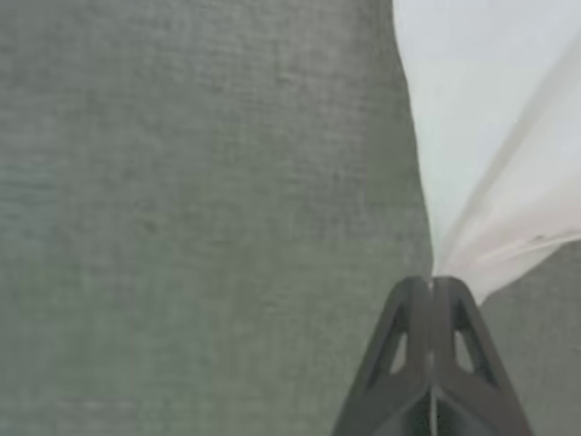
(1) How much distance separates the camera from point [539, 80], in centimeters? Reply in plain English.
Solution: Judging by eye, point [539, 80] is 14.4 centimetres from the camera.
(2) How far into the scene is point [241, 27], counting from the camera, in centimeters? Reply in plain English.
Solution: Judging by eye, point [241, 27] is 16.0 centimetres from the camera.
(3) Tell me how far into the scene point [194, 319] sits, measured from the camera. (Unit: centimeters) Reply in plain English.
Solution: The camera sees point [194, 319] at a depth of 16.1 centimetres.
